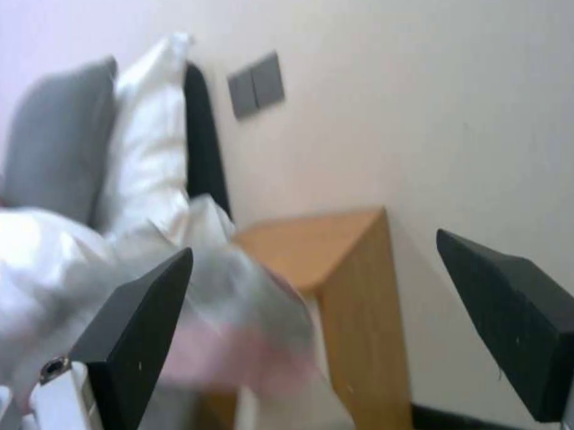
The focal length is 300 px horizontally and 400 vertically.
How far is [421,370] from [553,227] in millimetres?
363

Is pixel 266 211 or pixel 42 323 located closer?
pixel 42 323

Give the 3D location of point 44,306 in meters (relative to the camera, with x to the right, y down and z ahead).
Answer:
(-0.342, 0.097, 0.427)

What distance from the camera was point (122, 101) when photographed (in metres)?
0.803

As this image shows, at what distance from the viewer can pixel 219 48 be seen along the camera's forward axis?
2.802 feet

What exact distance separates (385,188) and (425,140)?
11.5 cm

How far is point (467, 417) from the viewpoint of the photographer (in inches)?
26.88

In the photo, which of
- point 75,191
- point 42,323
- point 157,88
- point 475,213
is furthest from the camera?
point 157,88

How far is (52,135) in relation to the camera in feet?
2.292

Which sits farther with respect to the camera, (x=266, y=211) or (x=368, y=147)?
(x=266, y=211)

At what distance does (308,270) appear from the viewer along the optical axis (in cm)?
47.4

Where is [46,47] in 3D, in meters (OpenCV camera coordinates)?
(-1.085, -0.567, 1.377)

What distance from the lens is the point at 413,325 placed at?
71.2 centimetres

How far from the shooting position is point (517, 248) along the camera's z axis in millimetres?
564

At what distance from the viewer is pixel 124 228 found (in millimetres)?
744

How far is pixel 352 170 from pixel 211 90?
0.463 m

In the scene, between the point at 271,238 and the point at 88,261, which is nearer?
the point at 88,261

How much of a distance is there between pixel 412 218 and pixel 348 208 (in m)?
0.149

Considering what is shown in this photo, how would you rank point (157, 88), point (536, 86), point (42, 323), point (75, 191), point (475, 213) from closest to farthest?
1. point (42, 323)
2. point (536, 86)
3. point (475, 213)
4. point (75, 191)
5. point (157, 88)

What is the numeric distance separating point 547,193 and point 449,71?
238mm

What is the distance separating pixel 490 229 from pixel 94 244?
29.58 inches

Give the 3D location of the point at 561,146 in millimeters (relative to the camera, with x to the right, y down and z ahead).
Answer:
(466, -87, 503)

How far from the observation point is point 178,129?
0.830 m
